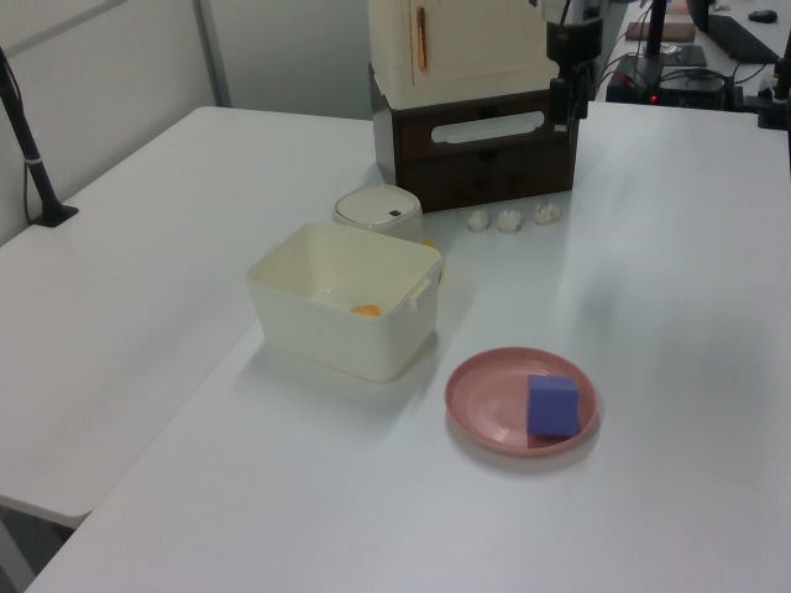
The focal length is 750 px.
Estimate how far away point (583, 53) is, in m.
1.015
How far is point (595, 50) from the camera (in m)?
1.020
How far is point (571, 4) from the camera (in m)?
0.971
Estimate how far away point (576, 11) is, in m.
0.975
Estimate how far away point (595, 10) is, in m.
0.978
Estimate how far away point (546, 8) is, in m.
0.997
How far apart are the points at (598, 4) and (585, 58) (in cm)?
7.2
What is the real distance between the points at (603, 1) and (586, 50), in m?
0.063
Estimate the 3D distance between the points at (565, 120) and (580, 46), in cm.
9.8
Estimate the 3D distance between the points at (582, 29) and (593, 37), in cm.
1.9
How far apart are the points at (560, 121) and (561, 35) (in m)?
0.113
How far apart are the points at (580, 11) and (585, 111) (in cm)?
19.6
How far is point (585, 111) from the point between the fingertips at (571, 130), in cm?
4.6
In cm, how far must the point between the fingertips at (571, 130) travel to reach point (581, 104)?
4.9
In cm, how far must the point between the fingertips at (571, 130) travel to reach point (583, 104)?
5.0
